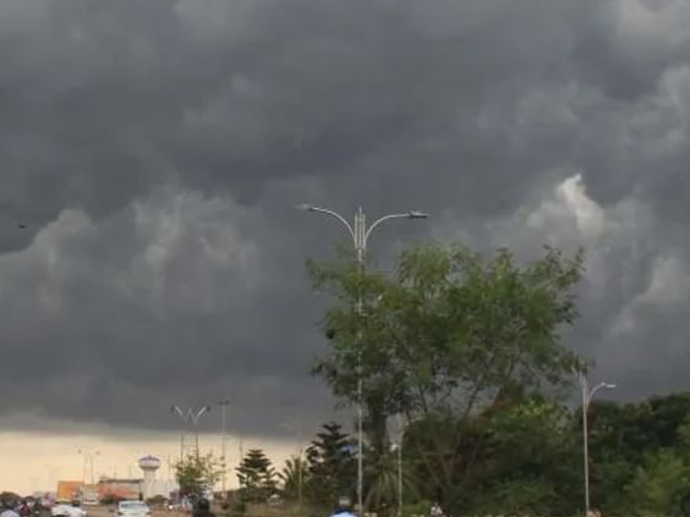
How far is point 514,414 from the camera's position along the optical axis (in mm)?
44166

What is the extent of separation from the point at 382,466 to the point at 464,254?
453 inches

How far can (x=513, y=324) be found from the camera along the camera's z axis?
42.6m

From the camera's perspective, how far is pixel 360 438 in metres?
44.2

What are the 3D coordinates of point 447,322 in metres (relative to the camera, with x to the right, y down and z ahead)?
(2.99, 1.87, 42.35)

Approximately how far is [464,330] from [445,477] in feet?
15.3

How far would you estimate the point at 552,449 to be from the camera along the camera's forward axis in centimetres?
5318

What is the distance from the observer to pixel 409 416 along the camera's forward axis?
43467 mm

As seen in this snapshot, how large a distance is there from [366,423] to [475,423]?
11.9 feet

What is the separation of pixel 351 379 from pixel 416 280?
3659 millimetres

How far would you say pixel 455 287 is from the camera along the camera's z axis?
1666 inches

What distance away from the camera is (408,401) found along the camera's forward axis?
4330 centimetres

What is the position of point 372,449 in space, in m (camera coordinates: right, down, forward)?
(1.00, 6.98, 52.72)

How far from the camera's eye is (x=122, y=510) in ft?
259

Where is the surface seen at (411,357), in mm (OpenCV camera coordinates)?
(1968, 2940, 42756)

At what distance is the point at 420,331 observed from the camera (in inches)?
1676
